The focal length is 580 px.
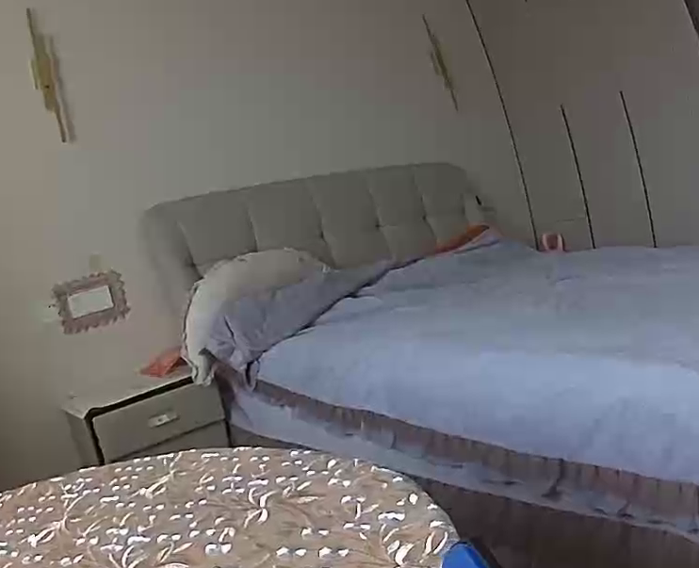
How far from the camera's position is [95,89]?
210.6cm

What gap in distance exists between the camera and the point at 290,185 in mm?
2570

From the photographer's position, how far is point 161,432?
5.710 feet

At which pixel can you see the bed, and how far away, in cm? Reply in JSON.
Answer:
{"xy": [587, 358], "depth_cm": 97.2}

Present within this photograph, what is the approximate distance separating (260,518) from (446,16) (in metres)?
3.676

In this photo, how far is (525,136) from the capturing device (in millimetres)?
3687

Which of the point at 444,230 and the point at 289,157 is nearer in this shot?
the point at 289,157

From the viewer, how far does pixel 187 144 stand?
2335mm

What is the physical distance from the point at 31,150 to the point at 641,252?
2383mm

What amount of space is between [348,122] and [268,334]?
57.58 inches

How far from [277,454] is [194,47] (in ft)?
7.254

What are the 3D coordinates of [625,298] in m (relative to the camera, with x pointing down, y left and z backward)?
(0.005, -0.720, -1.380)

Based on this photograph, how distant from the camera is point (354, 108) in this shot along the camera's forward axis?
291.5 cm

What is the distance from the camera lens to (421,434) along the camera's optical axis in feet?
3.983

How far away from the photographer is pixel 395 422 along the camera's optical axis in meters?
1.275

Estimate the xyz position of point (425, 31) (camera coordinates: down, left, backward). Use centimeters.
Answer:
(-156.5, -53.8, -335.6)

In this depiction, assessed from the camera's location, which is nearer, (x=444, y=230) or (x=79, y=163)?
(x=79, y=163)

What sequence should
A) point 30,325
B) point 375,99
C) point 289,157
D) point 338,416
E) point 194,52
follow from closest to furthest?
point 338,416 < point 30,325 < point 194,52 < point 289,157 < point 375,99
